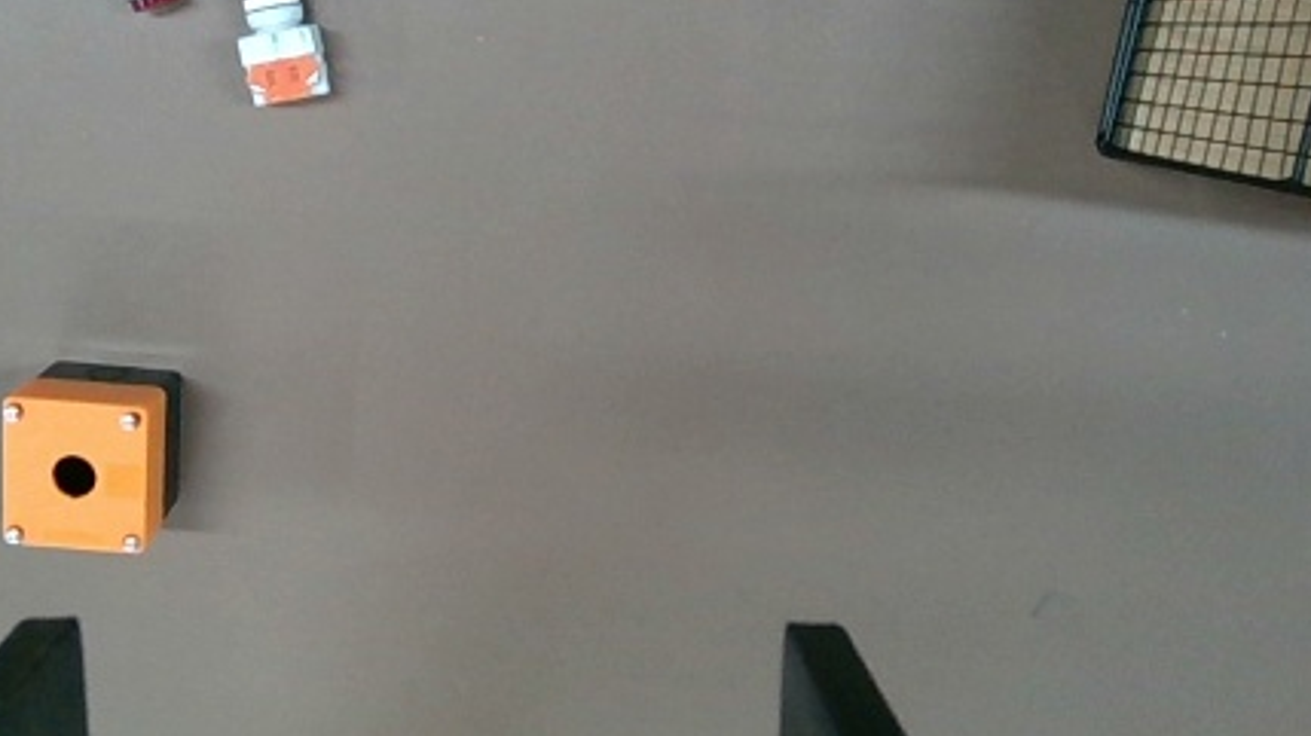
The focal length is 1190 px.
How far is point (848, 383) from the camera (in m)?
0.636
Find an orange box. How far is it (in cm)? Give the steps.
Location: (87, 429)
Edges: (4, 453), (175, 462)
Span in the image = √((175 - 4)² + (462 - 453)²) = 171 px
True span ≈ 8.2 cm
Depth = focal length · true span / span in the image = 1190 · 8.2 / 171 = 57.1 cm
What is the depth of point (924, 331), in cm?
63.1
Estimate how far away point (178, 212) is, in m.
0.619
